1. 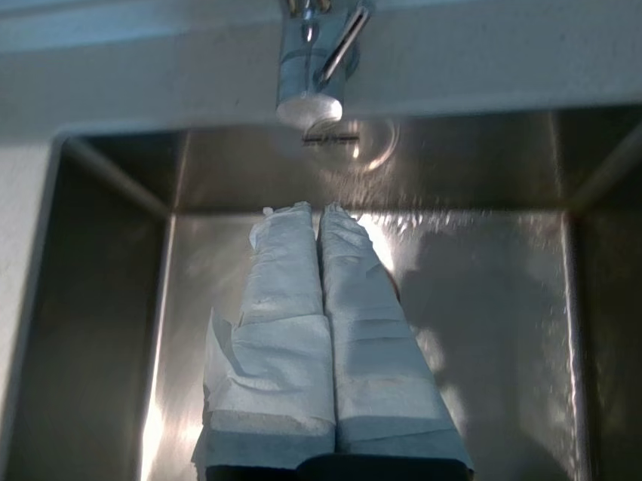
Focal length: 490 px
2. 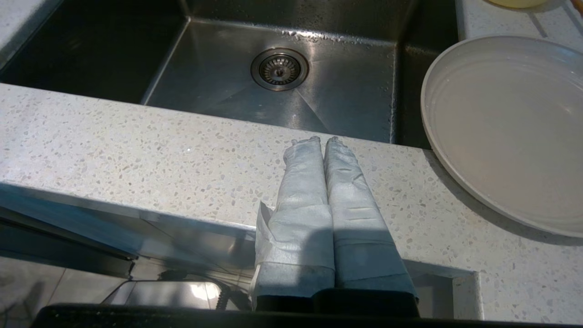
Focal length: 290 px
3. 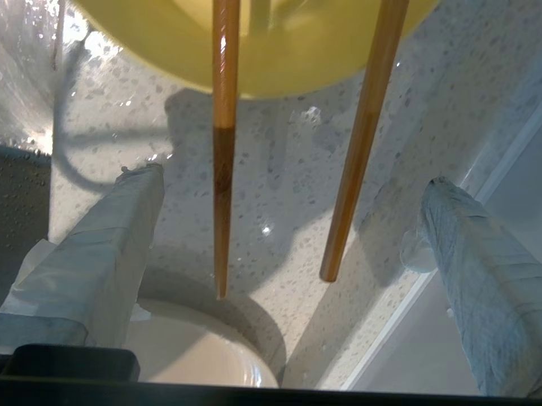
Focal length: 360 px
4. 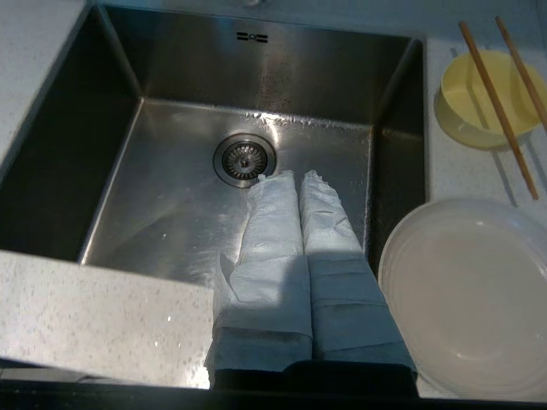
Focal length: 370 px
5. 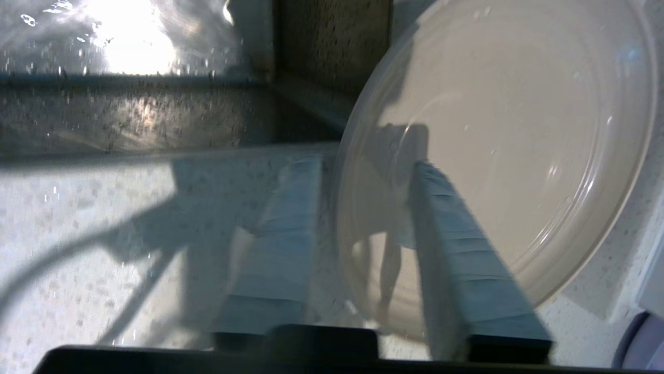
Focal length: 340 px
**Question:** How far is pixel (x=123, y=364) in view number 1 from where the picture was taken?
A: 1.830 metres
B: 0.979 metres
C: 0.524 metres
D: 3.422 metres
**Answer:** C

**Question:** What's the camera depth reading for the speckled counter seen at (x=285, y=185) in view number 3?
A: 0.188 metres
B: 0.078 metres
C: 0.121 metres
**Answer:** A

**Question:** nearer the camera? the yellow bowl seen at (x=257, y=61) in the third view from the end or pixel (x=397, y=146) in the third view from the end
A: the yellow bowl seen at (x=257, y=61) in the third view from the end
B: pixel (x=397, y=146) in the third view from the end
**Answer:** A

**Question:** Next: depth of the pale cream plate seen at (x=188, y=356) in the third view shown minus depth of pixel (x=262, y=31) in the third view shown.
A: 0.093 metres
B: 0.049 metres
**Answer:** A

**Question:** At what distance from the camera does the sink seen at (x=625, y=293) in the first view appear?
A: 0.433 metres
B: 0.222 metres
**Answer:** A

